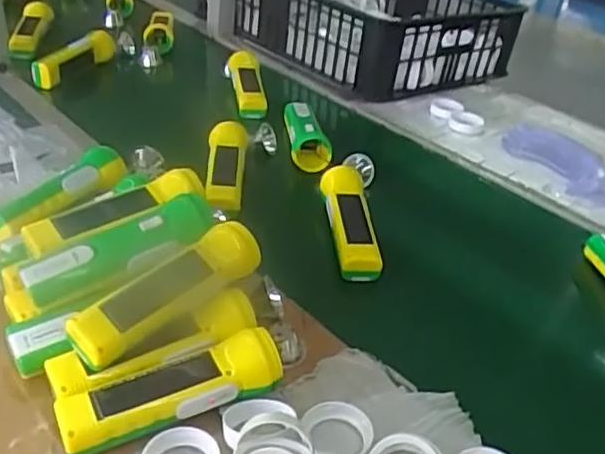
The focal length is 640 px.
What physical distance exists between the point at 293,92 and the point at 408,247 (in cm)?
43.6

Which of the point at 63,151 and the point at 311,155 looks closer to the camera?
the point at 63,151

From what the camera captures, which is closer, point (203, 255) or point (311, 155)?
point (203, 255)

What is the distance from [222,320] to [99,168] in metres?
0.279

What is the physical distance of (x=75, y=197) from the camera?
0.658 m

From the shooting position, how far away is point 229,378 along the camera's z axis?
1.570 ft

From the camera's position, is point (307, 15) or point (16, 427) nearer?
point (16, 427)

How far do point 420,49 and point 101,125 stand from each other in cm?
59.7

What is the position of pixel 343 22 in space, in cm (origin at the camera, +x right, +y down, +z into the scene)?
(6.9, -34.2, 107.5)

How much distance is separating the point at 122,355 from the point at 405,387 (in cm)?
23.0

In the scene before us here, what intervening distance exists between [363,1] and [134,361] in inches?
49.21

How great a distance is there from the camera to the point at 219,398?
18.80 inches

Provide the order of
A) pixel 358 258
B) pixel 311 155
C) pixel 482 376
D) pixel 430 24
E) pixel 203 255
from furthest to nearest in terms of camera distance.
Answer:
pixel 430 24
pixel 311 155
pixel 482 376
pixel 358 258
pixel 203 255

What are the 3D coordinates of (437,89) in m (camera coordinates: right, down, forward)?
(0.246, -0.250, 1.170)

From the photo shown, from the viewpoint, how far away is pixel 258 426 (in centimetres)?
44.2

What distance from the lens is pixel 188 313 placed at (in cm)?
51.0

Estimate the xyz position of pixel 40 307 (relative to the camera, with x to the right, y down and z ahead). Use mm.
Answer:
(-208, 64, 509)

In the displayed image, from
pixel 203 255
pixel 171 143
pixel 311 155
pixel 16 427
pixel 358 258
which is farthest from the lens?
pixel 171 143

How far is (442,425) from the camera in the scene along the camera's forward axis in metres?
0.503

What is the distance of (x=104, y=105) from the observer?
1.166 meters

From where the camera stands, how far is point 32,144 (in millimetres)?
801

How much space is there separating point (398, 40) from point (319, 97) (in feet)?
0.572

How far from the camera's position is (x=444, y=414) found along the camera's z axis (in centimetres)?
51.2
